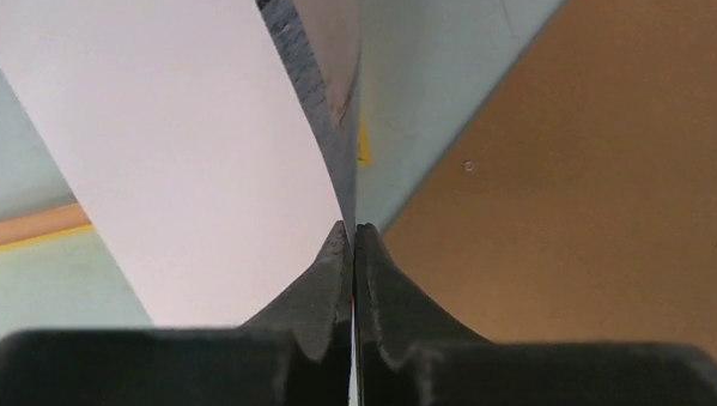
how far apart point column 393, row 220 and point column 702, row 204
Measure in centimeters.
15 centimeters
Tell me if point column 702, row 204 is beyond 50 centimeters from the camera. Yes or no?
no
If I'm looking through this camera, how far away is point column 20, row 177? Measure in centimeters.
35 centimeters
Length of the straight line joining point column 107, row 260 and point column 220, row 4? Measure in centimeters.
18 centimeters
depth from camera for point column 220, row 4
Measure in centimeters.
32 centimeters
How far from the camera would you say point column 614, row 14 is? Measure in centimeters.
26 centimeters
